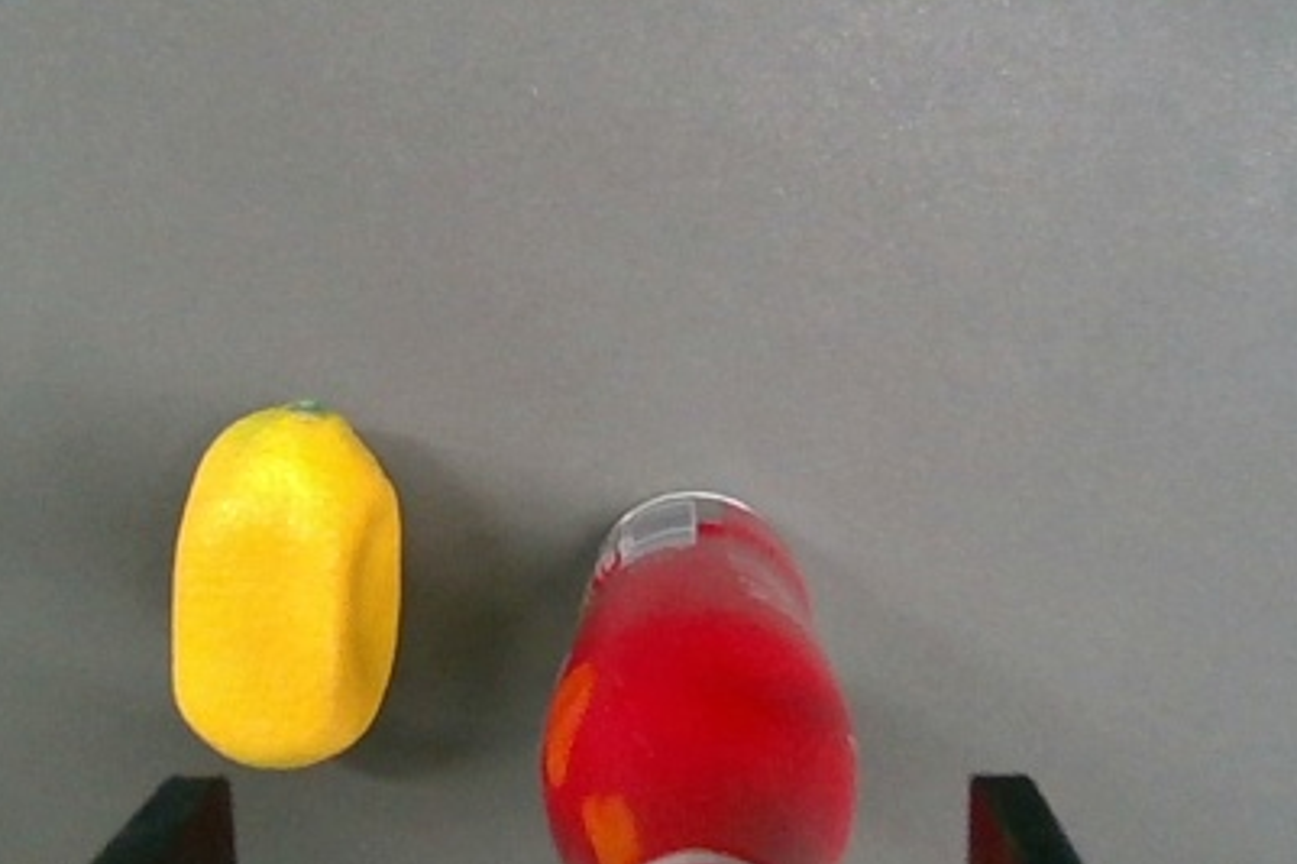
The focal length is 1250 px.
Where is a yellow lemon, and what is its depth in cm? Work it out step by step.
Location: (286, 545)
Edge pixels: (286, 406), (286, 765)
Size in the image = 765 - 406 = 359 px
Actual size ~ 7.6 cm
Distance from the camera = focal length * actual size / size in the image = 1250 * 7.6 / 359 = 26.5 cm
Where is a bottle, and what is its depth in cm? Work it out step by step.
Location: (697, 739)
Edge pixels: (548, 818), (852, 818)
Size in the image = 852 - 548 = 304 px
Actual size ~ 4.1 cm
Distance from the camera = focal length * actual size / size in the image = 1250 * 4.1 / 304 = 16.9 cm
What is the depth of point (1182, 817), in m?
0.307
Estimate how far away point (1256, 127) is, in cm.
29.3
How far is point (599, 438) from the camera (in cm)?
29.7
